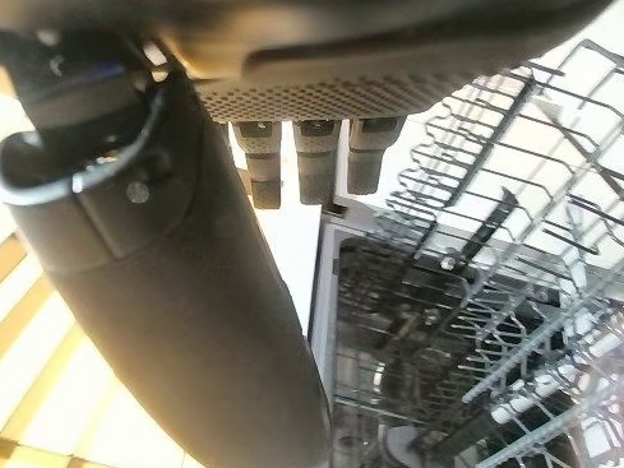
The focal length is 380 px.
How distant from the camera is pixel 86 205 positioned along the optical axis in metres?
0.05

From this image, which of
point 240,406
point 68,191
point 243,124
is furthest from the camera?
point 243,124

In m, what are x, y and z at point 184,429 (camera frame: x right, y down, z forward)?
(-0.026, 0.039, 0.072)

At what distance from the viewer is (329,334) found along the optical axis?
1.406ft

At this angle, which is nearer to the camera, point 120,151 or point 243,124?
point 120,151

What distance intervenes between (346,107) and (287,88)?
0.054 feet

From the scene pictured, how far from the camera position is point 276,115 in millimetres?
89

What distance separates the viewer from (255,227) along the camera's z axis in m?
0.07

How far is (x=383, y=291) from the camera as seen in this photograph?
600mm

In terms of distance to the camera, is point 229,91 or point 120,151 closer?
point 120,151

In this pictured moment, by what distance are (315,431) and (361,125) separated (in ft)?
0.30

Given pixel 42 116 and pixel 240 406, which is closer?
pixel 42 116

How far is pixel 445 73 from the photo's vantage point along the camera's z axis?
0.220ft

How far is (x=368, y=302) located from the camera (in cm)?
58.9

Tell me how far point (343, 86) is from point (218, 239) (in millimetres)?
37

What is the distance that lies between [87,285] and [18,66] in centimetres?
3.1

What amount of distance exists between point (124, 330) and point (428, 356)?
1.823 feet

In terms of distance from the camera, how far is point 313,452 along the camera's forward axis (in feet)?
0.27

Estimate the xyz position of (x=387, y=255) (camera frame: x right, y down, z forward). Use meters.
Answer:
(0.114, 0.035, 0.600)

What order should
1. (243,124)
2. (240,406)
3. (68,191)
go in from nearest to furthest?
(68,191) → (240,406) → (243,124)

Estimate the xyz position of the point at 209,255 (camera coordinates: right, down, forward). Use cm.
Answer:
(-1.6, 0.3, 5.9)

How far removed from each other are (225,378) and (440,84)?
65 millimetres

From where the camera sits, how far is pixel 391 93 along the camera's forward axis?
76mm
